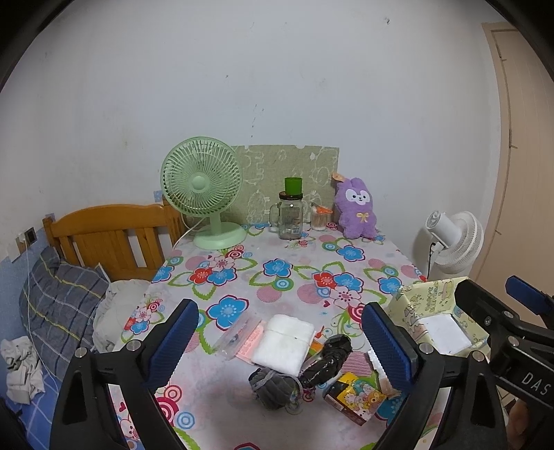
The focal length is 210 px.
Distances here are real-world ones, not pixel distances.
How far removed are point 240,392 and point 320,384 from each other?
0.115 meters

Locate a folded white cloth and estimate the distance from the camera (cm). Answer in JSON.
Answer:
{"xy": [282, 341], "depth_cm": 28.3}

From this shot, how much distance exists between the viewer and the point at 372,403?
19.9 cm

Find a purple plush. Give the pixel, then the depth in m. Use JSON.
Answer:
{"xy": [357, 209], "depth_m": 0.665}

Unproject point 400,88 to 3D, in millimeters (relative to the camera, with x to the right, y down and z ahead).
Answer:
(474, -601, 573)

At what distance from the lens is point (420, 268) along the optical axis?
96.5 centimetres

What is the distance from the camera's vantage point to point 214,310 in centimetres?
39.7

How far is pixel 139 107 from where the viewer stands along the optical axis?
1.779ft

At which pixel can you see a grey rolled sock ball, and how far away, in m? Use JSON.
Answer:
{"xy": [274, 383], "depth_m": 0.236}

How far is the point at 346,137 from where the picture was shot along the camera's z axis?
26.41 inches

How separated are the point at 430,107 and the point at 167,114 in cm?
105.0

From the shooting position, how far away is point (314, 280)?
486 mm

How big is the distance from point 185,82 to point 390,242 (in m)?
0.903

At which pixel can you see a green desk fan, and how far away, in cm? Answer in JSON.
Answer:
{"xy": [204, 190], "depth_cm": 49.6}

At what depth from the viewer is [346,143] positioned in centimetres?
68.1

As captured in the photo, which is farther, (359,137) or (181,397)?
(359,137)

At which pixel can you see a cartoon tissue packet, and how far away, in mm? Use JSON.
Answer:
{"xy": [357, 398], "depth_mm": 213}

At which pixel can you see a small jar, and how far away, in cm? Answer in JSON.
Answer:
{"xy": [319, 218], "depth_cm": 71.7}

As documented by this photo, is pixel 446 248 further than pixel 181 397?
Yes

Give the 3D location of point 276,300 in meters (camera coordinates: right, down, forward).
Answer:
(-0.006, 0.121, 0.430)

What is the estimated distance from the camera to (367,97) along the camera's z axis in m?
0.598

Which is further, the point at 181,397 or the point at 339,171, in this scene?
the point at 339,171

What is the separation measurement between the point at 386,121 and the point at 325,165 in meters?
0.314
